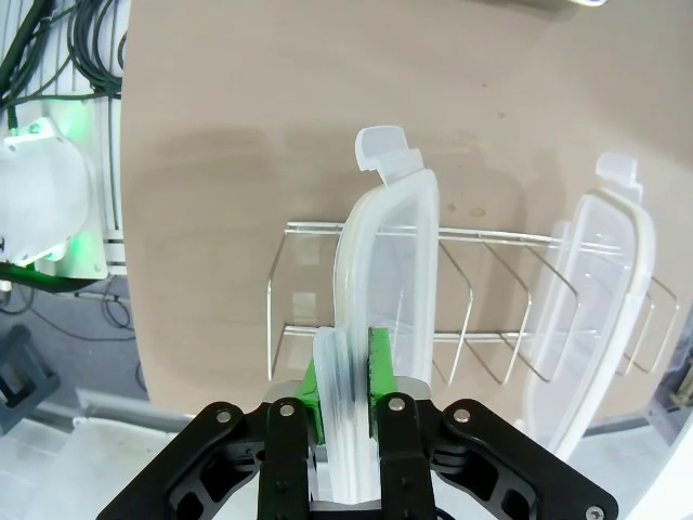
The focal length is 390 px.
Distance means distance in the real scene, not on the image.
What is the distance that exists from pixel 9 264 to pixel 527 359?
1.880 feet

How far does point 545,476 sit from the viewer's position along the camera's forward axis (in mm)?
74

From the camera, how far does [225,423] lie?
0.319ft

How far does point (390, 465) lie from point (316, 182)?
23.2 centimetres

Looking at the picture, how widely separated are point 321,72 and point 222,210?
0.416 ft

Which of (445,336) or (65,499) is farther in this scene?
(65,499)

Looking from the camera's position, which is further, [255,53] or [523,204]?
[523,204]

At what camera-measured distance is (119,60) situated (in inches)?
13.68

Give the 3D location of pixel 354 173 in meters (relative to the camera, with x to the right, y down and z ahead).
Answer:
(0.005, -0.069, 0.283)

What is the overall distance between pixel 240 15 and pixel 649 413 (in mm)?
980

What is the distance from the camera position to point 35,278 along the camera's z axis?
0.384m

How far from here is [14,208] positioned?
0.285 meters

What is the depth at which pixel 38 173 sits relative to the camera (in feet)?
1.055

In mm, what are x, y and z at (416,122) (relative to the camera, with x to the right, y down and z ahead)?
(50, -106, 271)

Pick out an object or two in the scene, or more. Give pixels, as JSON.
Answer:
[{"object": "translucent lid", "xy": [384, 282]}, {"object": "wire rack", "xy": [476, 294]}]

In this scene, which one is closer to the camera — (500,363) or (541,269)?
(541,269)

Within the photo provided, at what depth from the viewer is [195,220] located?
29.1 cm

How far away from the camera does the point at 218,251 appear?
301 mm
